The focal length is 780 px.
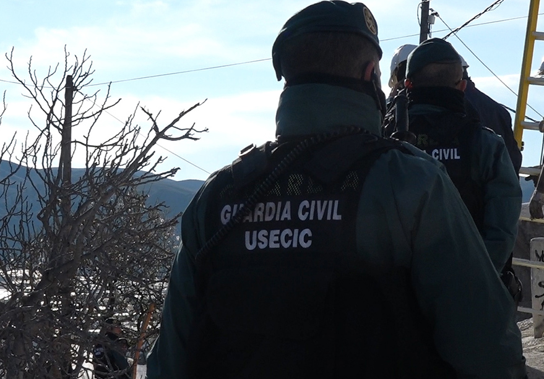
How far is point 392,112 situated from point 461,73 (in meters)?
0.33

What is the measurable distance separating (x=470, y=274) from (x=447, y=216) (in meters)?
0.11

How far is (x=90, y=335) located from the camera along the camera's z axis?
6.93m

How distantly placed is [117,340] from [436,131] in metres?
5.38

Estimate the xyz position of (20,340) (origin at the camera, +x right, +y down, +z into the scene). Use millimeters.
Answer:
(-2113, 1272, 6622)

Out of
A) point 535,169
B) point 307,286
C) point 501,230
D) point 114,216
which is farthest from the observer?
point 114,216

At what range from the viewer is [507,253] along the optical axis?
9.85 ft

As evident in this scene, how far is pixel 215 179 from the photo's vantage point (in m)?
1.68

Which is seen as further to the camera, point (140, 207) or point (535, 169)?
point (140, 207)

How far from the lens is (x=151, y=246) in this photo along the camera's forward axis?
856cm

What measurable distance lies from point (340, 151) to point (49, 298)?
20.1 feet

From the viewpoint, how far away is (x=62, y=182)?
8192 millimetres

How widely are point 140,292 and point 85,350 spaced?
943mm

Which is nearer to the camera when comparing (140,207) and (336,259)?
(336,259)

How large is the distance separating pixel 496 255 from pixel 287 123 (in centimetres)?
161

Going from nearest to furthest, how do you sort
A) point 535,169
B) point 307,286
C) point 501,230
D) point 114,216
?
point 307,286, point 501,230, point 535,169, point 114,216

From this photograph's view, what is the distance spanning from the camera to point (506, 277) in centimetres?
342

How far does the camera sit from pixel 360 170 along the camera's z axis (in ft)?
4.78

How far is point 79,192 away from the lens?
7.99m

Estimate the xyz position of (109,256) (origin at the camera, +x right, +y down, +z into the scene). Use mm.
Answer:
(-1686, 695, 8184)

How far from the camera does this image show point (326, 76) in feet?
5.18

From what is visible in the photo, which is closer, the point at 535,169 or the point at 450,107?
the point at 450,107

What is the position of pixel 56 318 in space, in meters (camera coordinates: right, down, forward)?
(-1.95, 1.17, 7.14)
